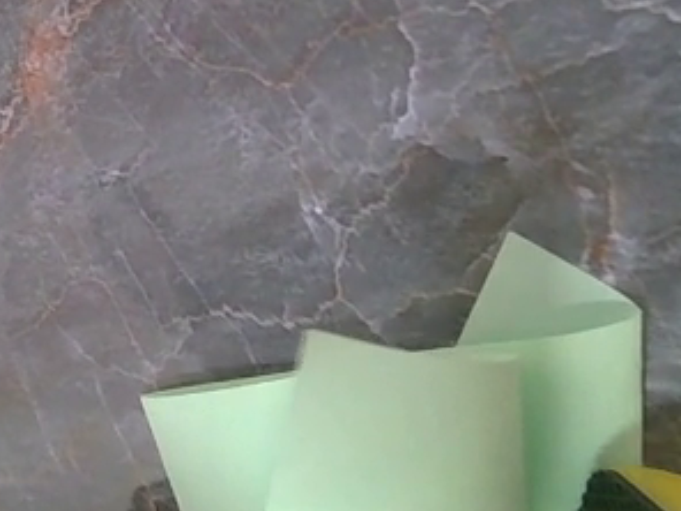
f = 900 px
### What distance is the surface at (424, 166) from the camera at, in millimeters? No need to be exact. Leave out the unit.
100

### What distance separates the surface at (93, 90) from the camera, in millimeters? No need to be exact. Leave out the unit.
126

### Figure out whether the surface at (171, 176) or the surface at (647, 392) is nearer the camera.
surface at (647, 392)

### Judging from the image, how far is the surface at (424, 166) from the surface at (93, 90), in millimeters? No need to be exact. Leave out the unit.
53

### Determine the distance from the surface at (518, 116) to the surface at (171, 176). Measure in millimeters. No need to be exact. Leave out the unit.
50

